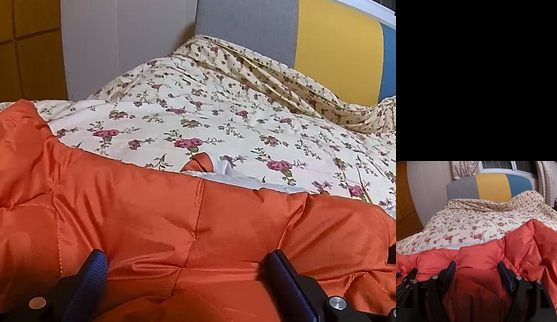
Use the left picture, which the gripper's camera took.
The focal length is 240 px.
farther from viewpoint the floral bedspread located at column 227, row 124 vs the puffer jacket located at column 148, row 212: floral bedspread
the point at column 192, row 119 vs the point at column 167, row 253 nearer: point at column 167, row 253
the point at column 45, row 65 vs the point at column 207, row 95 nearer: point at column 207, row 95
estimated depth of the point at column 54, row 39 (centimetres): 119.3
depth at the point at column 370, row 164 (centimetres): 28.6
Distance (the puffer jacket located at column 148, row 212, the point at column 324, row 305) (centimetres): 8.3
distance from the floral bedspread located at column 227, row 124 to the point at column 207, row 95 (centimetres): 26.8
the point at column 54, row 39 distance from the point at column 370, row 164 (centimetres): 163.1
